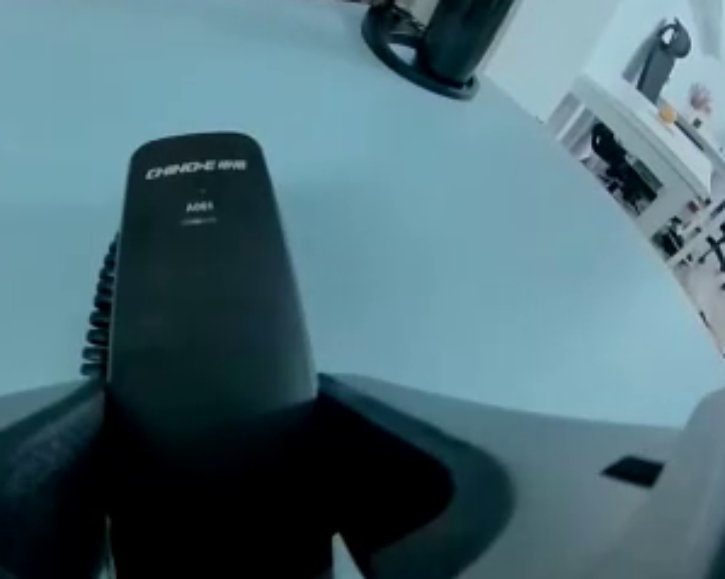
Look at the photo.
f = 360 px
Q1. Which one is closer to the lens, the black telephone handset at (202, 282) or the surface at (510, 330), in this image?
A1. the black telephone handset at (202, 282)

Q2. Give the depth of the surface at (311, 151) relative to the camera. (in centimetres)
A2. roughly 25.7cm

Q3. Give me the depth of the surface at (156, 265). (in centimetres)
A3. roughly 8.7cm

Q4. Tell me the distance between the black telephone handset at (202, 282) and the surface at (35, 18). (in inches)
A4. roughly 14.8in

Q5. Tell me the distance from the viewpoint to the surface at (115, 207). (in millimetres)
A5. roughly 163mm

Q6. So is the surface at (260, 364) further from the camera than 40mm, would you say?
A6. yes

